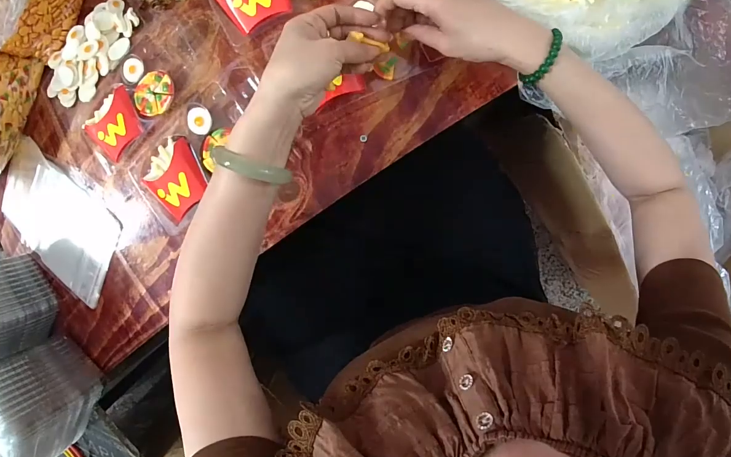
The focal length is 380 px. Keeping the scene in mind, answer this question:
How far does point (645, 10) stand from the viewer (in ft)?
0.88

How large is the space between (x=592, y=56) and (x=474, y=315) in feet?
0.95

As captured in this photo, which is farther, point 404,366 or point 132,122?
point 132,122

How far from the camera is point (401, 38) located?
13.35 inches

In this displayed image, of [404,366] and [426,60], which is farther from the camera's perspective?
[426,60]

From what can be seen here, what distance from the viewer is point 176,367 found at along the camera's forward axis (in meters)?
0.29

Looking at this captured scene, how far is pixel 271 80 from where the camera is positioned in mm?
266

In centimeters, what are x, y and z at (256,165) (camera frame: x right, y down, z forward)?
(-8.6, -5.0, 28.8)

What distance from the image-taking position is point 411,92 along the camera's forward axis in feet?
1.26

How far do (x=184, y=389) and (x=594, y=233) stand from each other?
0.68 metres

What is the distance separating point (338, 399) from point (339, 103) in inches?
11.43

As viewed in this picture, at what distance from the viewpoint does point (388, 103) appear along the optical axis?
1.274 feet

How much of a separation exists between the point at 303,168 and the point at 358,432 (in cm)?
27.3

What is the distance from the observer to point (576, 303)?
3.558 feet

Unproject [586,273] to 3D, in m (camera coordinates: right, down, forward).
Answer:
(0.512, 0.100, 0.761)

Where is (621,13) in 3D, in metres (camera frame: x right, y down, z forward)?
(0.274, -0.237, 0.289)

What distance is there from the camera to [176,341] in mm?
294

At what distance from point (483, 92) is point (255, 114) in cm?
24.6

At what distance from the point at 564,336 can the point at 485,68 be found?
0.29 meters

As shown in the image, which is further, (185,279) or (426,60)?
(426,60)

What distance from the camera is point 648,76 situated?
0.34 metres
